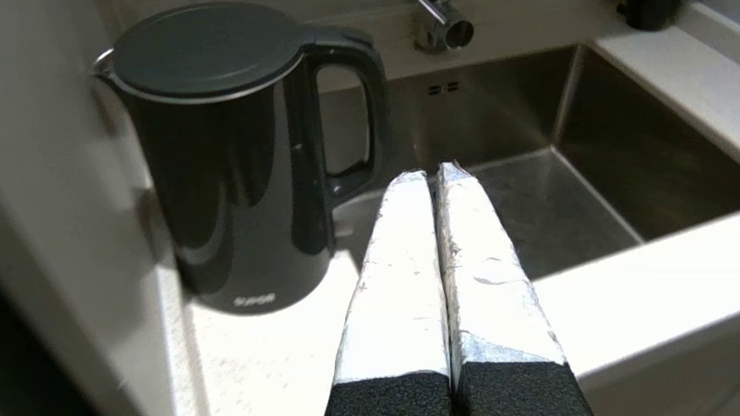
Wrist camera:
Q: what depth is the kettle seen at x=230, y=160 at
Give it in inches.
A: 15.0 inches
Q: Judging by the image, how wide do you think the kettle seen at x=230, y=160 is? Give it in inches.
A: 7.4 inches
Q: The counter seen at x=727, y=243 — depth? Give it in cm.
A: 56.9 centimeters
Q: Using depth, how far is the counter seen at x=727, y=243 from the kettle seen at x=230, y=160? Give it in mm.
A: 506 millimeters
